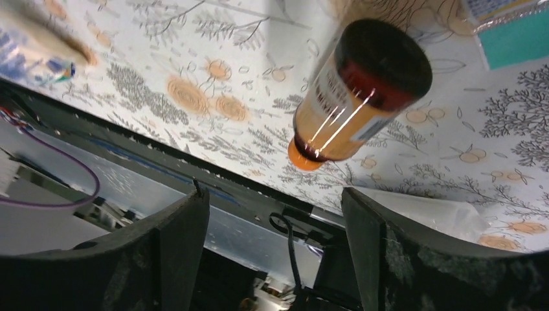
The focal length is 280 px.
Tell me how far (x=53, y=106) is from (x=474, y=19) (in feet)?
1.543

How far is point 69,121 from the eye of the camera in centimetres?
40.3

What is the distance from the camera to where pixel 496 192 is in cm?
19.5

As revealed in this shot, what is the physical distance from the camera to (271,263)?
656 mm

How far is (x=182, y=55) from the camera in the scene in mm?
202

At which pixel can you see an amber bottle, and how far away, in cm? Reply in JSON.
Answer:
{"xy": [356, 97], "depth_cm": 11.8}

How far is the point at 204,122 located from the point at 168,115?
0.043 m

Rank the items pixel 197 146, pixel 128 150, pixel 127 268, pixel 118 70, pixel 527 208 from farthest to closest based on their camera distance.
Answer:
1. pixel 128 150
2. pixel 197 146
3. pixel 118 70
4. pixel 527 208
5. pixel 127 268

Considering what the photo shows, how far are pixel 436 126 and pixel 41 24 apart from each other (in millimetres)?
313

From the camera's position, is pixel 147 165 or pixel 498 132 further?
pixel 147 165

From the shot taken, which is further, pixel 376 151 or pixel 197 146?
pixel 197 146

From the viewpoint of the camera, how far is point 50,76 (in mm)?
248

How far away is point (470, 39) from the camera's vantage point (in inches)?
4.86

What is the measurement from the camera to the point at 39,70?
0.803 ft

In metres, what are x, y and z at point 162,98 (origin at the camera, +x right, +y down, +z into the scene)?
(-0.106, -0.056, 0.259)

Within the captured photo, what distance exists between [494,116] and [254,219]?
34.1 cm

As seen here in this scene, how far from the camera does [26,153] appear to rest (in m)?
0.744

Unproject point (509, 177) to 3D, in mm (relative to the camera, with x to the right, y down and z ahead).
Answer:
(150, 12, 179)
